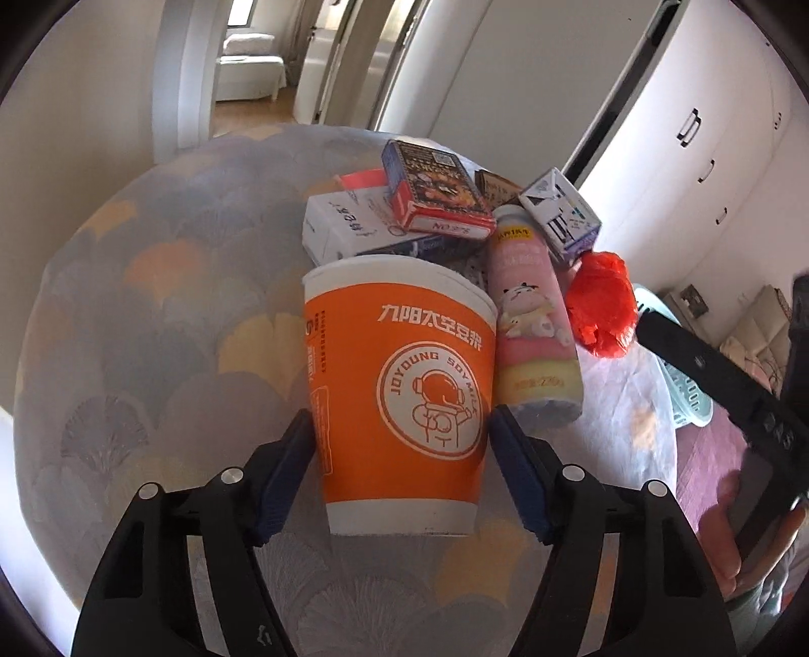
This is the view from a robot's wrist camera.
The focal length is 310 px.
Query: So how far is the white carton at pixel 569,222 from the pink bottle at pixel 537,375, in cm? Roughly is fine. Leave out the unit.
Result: 12
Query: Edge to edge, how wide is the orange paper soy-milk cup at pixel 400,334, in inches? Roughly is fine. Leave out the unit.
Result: 3
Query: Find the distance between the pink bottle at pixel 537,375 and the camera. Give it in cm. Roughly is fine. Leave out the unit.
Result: 13
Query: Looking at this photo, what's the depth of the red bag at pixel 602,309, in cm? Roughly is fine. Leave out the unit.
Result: 20
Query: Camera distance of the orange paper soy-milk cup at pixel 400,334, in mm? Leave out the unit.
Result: 108
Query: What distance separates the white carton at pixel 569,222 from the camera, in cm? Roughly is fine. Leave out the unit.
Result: 18
